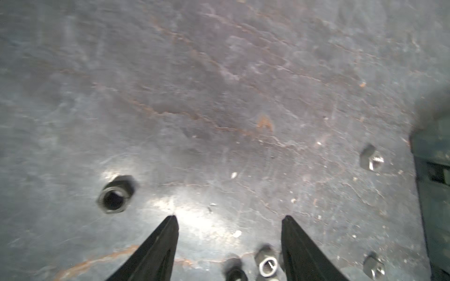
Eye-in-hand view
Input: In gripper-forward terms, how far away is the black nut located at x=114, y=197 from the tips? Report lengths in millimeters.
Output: 32 mm
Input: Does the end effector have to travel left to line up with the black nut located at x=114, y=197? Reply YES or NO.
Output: YES
